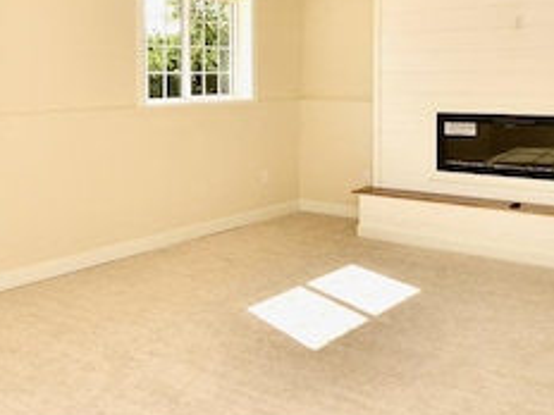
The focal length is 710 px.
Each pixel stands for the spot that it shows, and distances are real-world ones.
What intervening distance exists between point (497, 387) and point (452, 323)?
83 centimetres

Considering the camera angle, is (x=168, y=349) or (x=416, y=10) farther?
(x=416, y=10)

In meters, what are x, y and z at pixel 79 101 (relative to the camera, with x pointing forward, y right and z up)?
(5.02, -1.45, 0.78)

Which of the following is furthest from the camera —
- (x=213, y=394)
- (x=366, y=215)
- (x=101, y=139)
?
(x=366, y=215)

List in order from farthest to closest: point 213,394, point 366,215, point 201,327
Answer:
point 366,215, point 201,327, point 213,394

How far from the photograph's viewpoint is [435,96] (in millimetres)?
6119

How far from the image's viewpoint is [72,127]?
16.4 ft

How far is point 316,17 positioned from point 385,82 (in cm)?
128

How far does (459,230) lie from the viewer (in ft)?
19.4

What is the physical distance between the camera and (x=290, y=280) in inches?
199

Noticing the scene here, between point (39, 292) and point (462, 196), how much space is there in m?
3.45

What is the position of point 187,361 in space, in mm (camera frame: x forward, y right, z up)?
(3621, -456, -732)

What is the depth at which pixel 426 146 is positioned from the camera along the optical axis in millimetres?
6282

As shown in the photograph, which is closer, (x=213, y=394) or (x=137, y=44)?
(x=213, y=394)

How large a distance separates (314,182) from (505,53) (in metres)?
2.39

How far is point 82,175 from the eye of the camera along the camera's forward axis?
5.11m

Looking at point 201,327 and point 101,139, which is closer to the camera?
point 201,327

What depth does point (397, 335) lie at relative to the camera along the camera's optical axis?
409cm

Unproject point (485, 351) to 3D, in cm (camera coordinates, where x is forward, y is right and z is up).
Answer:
(390, 102, -69)

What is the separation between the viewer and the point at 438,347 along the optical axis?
3.94 meters

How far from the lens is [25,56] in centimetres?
456

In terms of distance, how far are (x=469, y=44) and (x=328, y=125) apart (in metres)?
1.79

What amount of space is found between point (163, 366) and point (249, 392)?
19.2 inches
